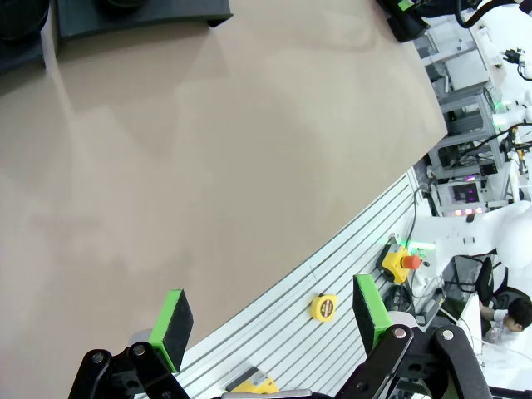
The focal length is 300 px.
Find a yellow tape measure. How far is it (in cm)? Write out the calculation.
Position in the image: (324, 308)
Endpoints: (321, 322), (324, 294)
Size in pixels = √((324 - 321)² + (322 - 294)²) = 28 px
Actual size ≈ 6.0 cm
Depth = focal length · actual size / size in pixels = 300 · 6.0 / 28 = 64.3 cm
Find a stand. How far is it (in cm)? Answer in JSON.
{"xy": [142, 17], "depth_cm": 26.5}
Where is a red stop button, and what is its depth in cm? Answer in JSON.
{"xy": [409, 262], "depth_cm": 69.7}
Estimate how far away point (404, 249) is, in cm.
73.5
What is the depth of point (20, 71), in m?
0.238
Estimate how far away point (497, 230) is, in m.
0.617
